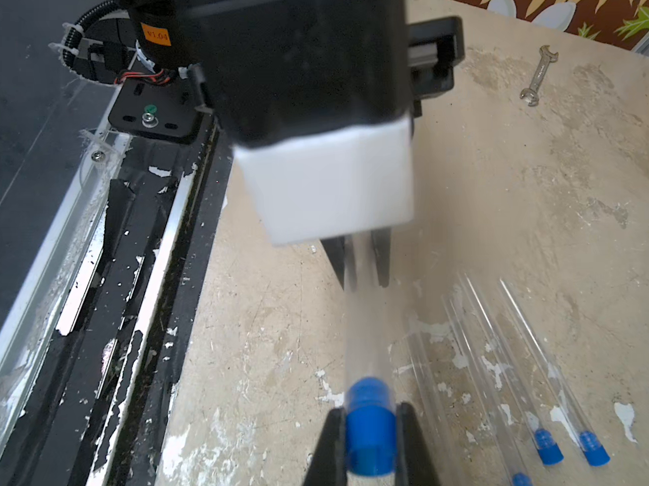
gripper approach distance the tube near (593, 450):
0.109 metres
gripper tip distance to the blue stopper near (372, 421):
0.008 metres
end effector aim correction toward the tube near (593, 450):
right 0.184 metres, then down 0.177 metres
